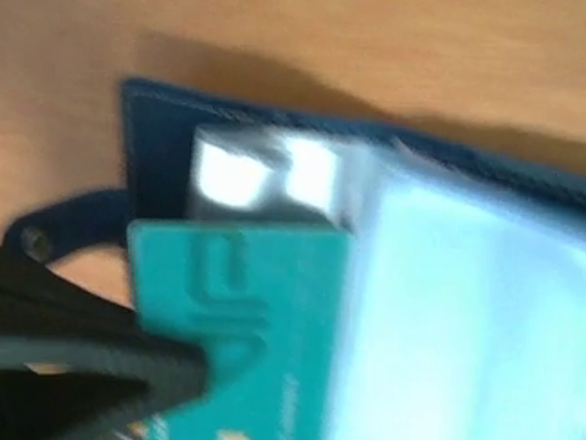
> Is it the case that point column 123, row 408 lies farther from the camera than point column 384, row 36? Reply YES or NO.
YES.
> Range to point column 475, row 392? Answer in a sentence.
From where the picture was taken, point column 475, row 392 is about 6.3 inches away.
> Is point column 370, row 253 further away from the camera than point column 323, row 406? Reply YES or NO.
NO.
> How far into the scene is point column 217, row 413, counting from the camera? Answer in a sentence.
Point column 217, row 413 appears at a camera distance of 7.8 inches.
> Please estimate how far point column 323, row 406 lies from point column 475, row 392. Answer in a sentence.
distance from point column 323, row 406 to point column 475, row 392 is roughly 1.9 inches
> Is point column 136, row 366 less than 3 inches away from where the picture was taken? Reply YES or NO.
NO.
